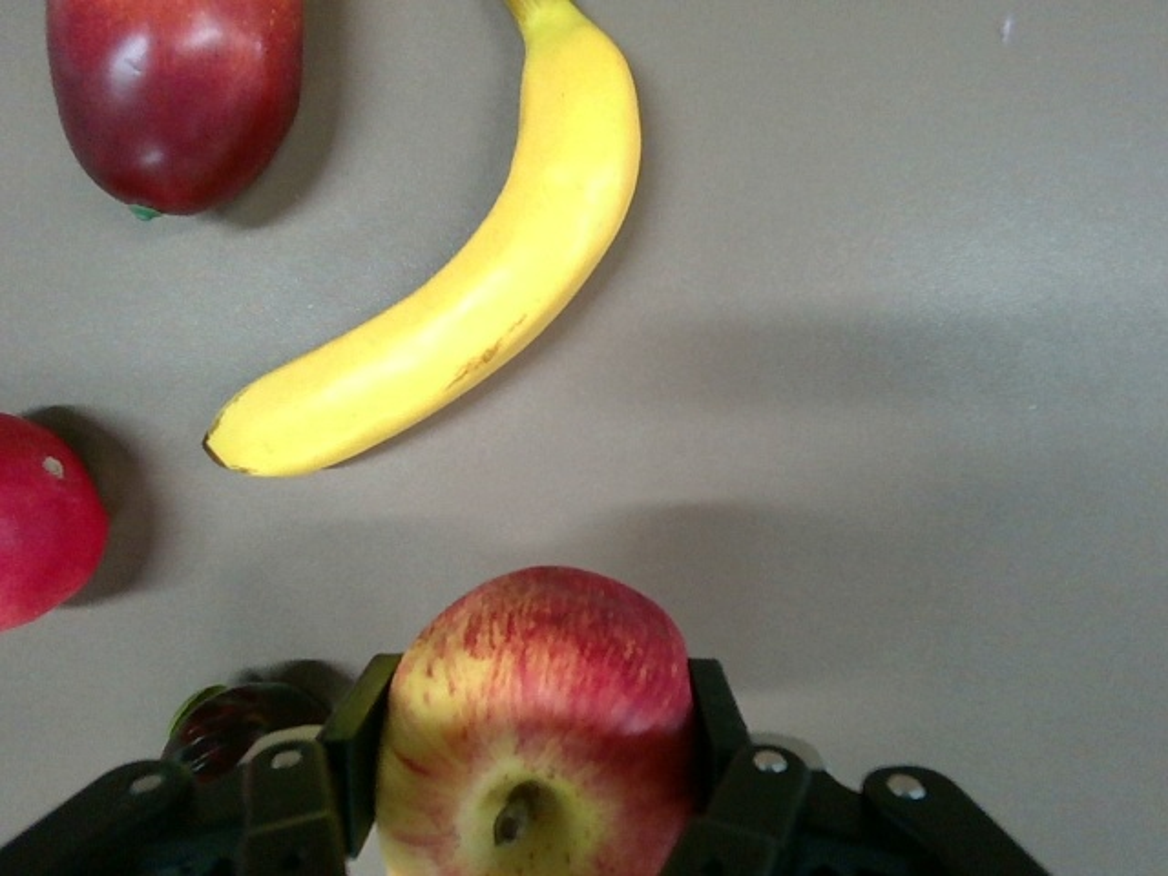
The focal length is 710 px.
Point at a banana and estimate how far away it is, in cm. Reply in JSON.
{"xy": [378, 378], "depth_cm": 21.4}
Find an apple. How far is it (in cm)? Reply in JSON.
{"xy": [537, 752], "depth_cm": 12.3}
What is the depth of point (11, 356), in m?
0.256
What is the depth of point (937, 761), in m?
0.263
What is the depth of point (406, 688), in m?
0.131
